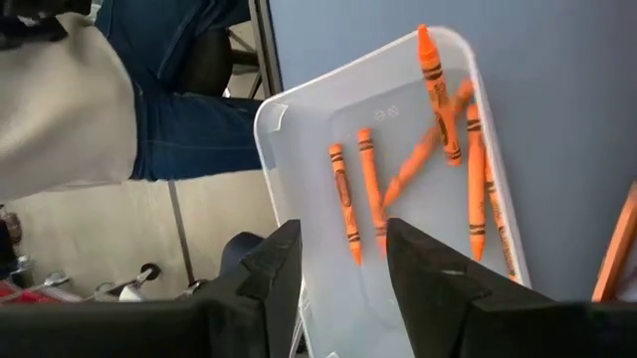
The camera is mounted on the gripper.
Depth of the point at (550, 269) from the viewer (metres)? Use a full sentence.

Measured from the camera, the point at (550, 269) is 0.179 m away.

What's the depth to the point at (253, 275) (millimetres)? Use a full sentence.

From where the picture was taken, the point at (253, 275) is about 65 mm away.

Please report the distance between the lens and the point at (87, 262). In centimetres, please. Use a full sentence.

From the viewpoint of this photo, the point at (87, 262) is 292.7 cm away.

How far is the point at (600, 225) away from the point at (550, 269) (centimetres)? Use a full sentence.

A string stretched from the point at (600, 225) to the point at (550, 269) would measure 3.4 cm.

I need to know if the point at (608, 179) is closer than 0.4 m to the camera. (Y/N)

Y

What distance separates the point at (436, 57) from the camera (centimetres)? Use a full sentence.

The camera is separated from the point at (436, 57) by 13.6 cm.

